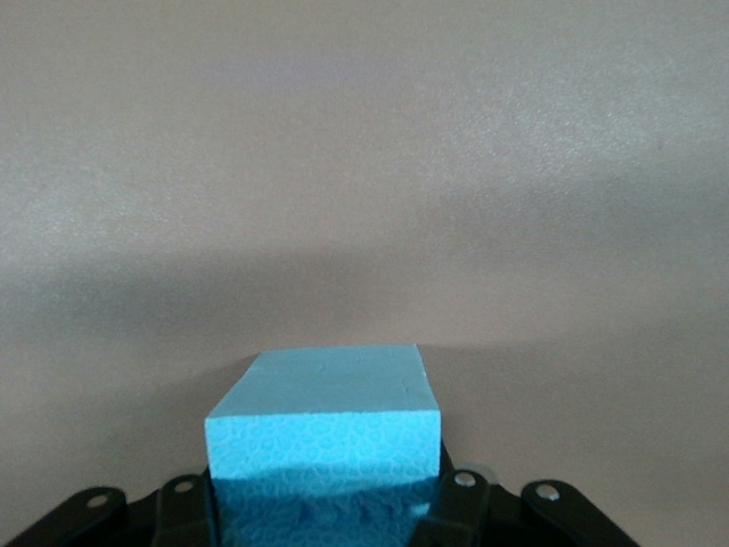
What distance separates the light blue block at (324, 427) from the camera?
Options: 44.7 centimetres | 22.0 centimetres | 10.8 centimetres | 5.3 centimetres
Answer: 10.8 centimetres
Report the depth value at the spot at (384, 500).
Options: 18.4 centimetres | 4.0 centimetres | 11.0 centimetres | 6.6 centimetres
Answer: 11.0 centimetres
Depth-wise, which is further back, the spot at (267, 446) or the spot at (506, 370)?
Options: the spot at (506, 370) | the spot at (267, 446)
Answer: the spot at (506, 370)
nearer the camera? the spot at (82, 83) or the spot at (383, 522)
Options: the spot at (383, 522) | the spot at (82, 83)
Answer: the spot at (383, 522)
